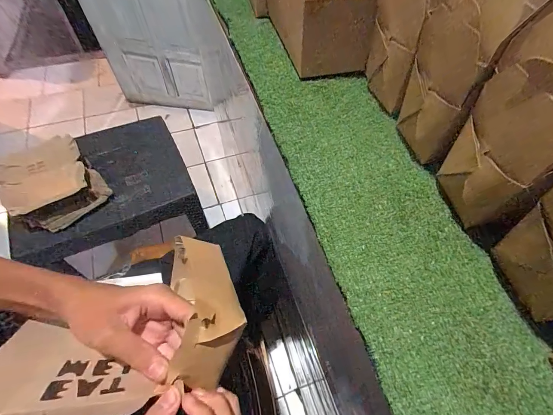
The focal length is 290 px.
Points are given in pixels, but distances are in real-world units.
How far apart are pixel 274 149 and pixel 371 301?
1.45m

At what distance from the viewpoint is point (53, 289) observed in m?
0.26

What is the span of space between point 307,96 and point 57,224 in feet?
2.86

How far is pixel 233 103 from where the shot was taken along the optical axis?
184.9 cm

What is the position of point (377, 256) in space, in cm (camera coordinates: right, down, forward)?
(9.3, 4.5, 26.0)

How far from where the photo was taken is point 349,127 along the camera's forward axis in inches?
13.96

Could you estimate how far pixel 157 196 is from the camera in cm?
100.8

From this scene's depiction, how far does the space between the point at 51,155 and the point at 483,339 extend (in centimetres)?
121.0

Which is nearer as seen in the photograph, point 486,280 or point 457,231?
point 486,280

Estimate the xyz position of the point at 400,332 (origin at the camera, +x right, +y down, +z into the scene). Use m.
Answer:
(0.101, 0.101, 0.225)

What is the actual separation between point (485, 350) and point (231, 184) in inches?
59.27

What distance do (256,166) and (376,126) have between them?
1.33 metres

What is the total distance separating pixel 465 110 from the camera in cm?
24.4

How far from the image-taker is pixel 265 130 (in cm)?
165.6

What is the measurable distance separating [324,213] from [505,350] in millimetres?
186

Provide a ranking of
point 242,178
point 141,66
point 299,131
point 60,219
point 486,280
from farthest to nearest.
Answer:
point 141,66
point 242,178
point 60,219
point 299,131
point 486,280

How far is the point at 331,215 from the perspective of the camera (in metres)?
0.28

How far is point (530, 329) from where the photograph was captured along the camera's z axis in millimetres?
227

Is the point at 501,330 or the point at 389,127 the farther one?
the point at 389,127

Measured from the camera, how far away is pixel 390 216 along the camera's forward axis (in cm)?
28.3

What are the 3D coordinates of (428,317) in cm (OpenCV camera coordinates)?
(12.8, 9.2, 23.2)

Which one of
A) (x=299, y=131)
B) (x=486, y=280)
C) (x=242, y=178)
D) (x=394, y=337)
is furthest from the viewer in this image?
(x=242, y=178)

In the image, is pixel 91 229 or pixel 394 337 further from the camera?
pixel 91 229
